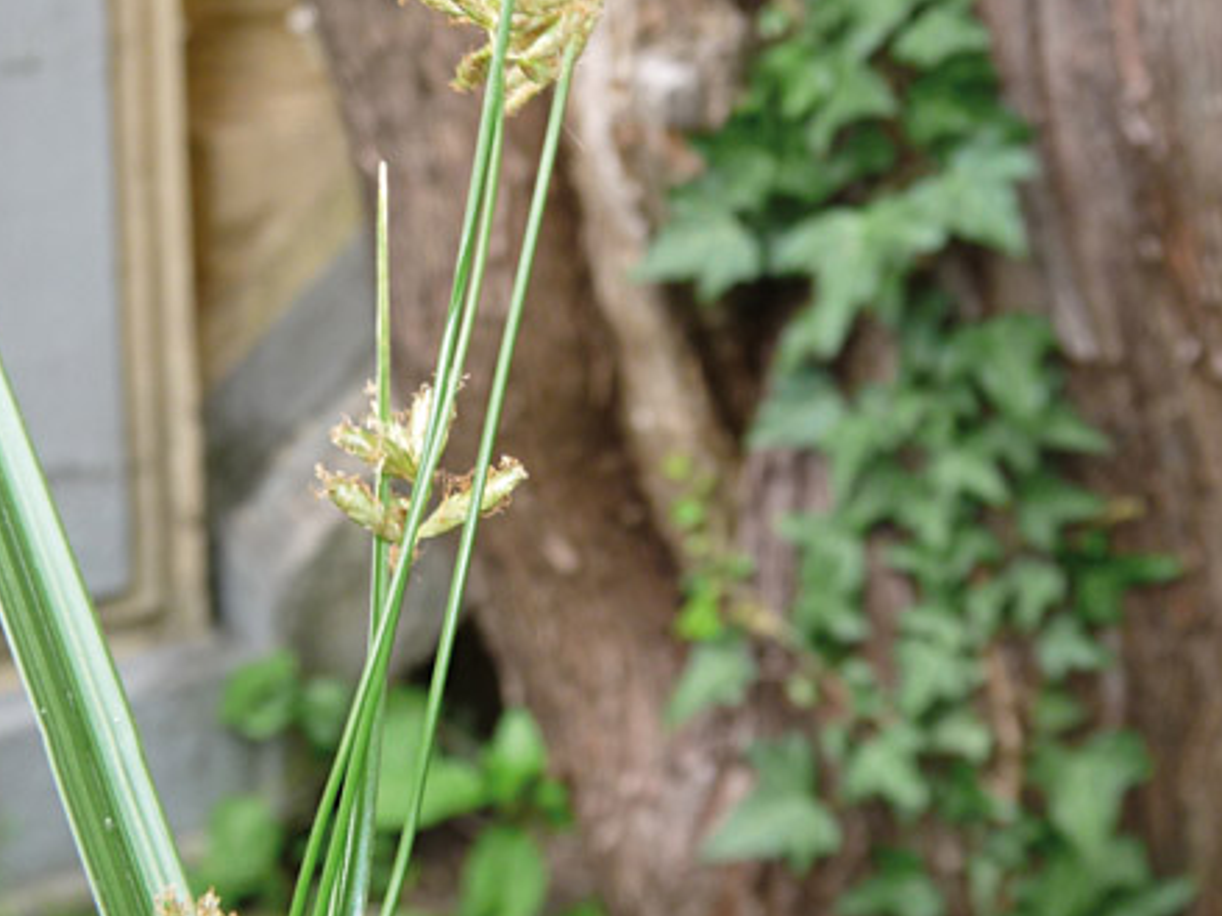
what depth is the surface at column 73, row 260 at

140.6 centimetres.

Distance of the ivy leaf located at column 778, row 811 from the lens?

108.4 centimetres.

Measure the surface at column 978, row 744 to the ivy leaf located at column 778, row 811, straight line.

8.2 centimetres.

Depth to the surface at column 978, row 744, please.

104.6 centimetres.

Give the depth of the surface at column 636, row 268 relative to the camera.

103.8 centimetres.

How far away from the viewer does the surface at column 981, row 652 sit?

105.1 centimetres.

